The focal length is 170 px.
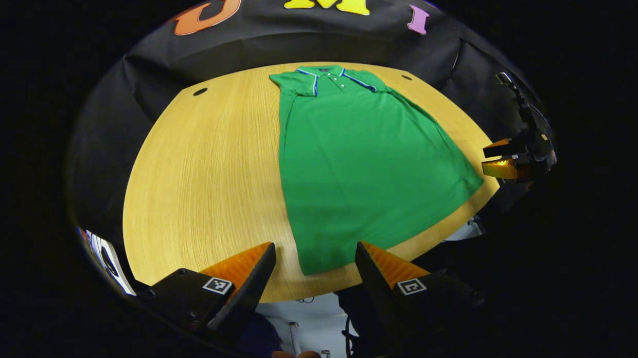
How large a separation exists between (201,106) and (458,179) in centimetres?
59.8

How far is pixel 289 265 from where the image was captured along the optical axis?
14.9cm

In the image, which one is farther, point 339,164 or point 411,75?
point 411,75

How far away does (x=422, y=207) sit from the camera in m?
0.187

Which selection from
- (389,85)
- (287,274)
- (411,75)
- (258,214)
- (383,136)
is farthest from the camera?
(411,75)

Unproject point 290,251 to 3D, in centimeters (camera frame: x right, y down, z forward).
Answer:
(-3.0, 8.8, 15.8)

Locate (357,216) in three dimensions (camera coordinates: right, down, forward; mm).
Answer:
(44, 48, 179)

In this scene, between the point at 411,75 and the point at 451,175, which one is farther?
the point at 411,75

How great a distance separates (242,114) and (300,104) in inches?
4.69

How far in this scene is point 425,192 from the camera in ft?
0.656

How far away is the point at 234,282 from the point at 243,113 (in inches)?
12.57

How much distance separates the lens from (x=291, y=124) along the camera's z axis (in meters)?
0.259

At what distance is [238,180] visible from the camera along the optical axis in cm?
19.8

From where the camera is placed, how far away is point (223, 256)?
0.478 feet

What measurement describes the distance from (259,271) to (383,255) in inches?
3.77

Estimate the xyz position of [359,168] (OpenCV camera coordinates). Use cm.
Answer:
(5.4, -1.7, 21.5)

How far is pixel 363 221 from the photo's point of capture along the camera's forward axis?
0.176 meters

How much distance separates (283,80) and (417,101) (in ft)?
1.262

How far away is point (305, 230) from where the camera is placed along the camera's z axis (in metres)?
0.168

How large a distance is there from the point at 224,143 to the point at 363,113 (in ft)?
0.855

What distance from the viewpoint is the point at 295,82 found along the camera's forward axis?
0.348m

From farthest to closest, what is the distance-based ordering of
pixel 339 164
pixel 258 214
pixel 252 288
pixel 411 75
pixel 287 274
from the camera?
1. pixel 411 75
2. pixel 339 164
3. pixel 258 214
4. pixel 287 274
5. pixel 252 288
